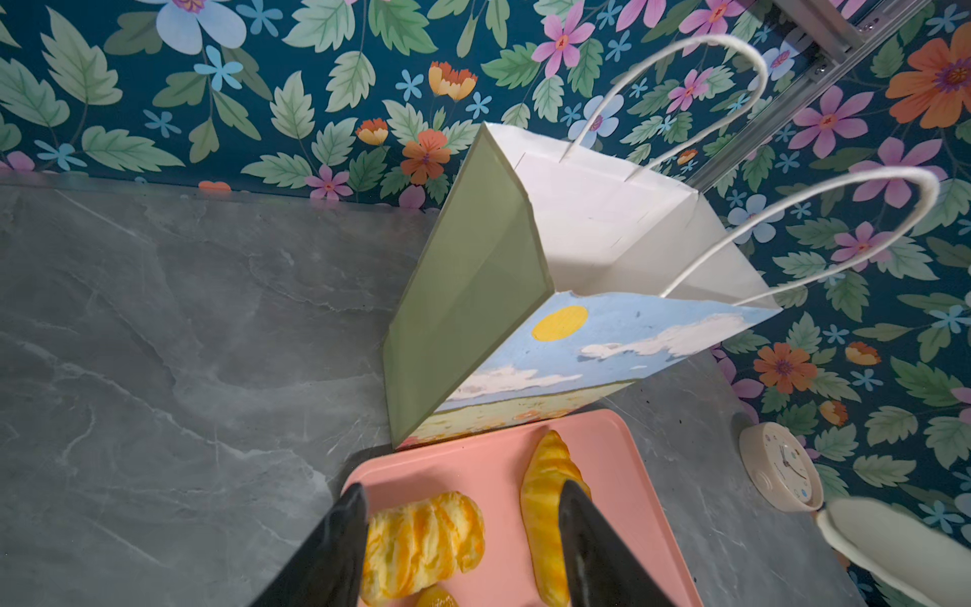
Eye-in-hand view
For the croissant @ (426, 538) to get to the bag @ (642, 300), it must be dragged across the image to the right.
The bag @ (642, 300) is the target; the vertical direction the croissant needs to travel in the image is up.
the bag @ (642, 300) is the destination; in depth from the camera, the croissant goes closer
